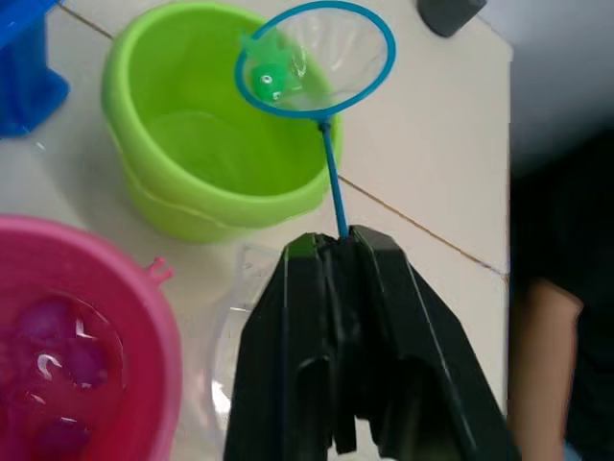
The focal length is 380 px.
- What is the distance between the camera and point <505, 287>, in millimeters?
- 378 millimeters
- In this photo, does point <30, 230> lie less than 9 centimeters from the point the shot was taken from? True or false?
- False
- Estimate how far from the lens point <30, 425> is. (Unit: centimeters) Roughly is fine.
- 16 centimeters
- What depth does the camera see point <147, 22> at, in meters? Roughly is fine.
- 0.16 meters
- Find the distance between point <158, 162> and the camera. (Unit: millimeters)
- 152 millimeters
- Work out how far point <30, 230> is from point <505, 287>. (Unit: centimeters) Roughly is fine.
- 39 centimeters
